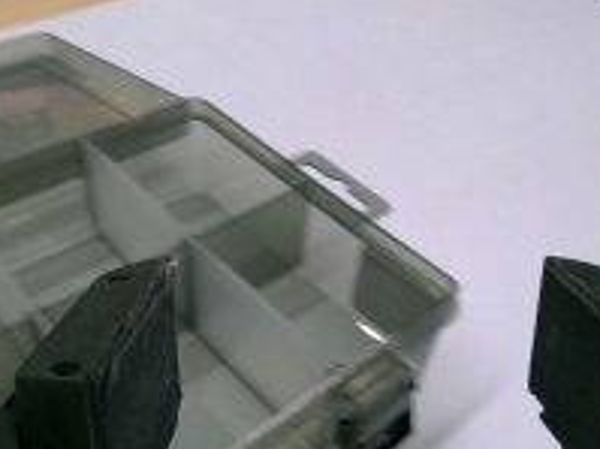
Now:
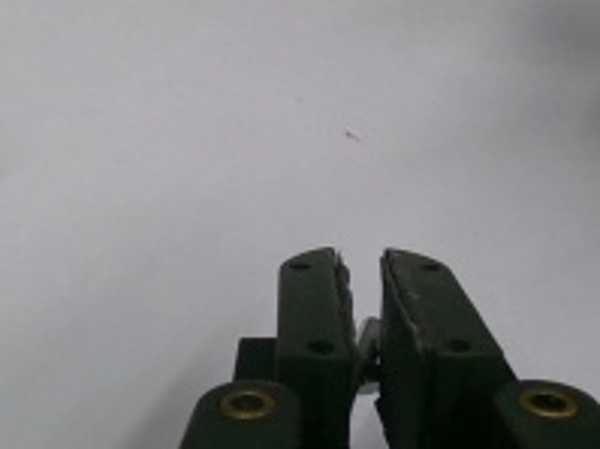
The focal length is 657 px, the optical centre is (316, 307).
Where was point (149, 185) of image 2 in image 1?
out of view
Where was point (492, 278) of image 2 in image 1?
out of view
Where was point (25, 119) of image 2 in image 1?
[512, 345]
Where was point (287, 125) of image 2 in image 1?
out of view
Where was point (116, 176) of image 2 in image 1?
hidden
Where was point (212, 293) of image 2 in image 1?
out of view
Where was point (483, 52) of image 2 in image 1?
out of view
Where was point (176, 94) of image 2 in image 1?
out of view
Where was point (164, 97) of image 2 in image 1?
out of view
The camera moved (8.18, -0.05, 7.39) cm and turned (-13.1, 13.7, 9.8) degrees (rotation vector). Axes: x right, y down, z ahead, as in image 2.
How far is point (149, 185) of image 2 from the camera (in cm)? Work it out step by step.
Same point in image 1: out of view, so can't triangulate
Depth by eye ≈ 15.9 cm
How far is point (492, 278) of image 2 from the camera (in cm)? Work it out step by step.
Same point in image 1: out of view, so can't triangulate
Depth by eye ≈ 16.3 cm
